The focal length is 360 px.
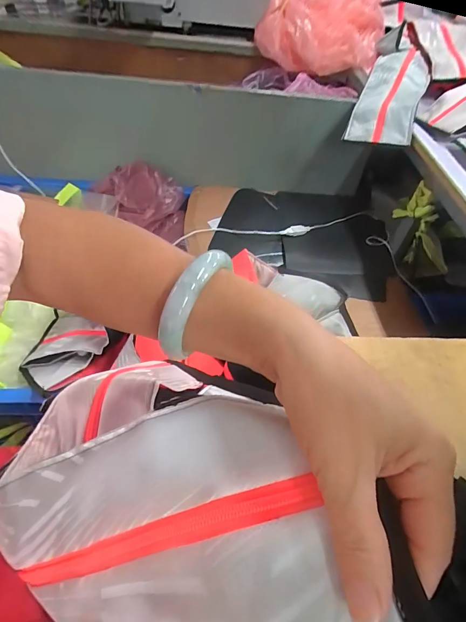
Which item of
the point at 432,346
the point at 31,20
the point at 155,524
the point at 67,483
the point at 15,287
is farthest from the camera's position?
the point at 31,20

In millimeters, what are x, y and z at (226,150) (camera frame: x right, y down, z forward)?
(-19, -488, 1082)

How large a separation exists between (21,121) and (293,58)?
80.3 cm

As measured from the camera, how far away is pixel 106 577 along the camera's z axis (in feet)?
0.643

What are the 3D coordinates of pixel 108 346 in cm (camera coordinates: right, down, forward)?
(-19.6, 5.7, 56.1)

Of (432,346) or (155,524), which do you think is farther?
(432,346)

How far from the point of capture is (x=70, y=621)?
0.218 meters

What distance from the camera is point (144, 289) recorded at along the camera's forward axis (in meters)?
0.208

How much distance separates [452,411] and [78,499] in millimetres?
318

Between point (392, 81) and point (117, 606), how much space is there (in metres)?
1.065

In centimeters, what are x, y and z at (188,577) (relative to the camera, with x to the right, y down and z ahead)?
(-2.1, 12.7, 16.9)

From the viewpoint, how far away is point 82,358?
1.991 ft

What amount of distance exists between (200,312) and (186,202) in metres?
0.805

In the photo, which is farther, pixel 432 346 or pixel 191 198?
pixel 191 198

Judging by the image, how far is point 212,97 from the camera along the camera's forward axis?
840mm

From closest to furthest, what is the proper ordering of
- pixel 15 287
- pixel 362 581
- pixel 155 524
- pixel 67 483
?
pixel 362 581 → pixel 155 524 → pixel 67 483 → pixel 15 287

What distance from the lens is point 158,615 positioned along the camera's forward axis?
17.6cm

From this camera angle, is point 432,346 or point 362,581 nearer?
point 362,581

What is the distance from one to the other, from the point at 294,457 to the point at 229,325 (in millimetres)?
76

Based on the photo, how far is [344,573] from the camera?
14.6 centimetres

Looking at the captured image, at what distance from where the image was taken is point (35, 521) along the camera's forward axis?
22.8 cm

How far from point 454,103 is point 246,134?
506 millimetres

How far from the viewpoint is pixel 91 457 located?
0.738 ft
